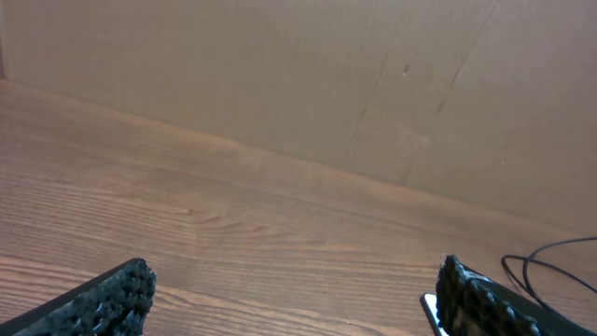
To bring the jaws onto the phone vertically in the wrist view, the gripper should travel 23.5 cm down.
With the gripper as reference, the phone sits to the right.
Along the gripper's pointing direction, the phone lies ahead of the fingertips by 19.2 cm.
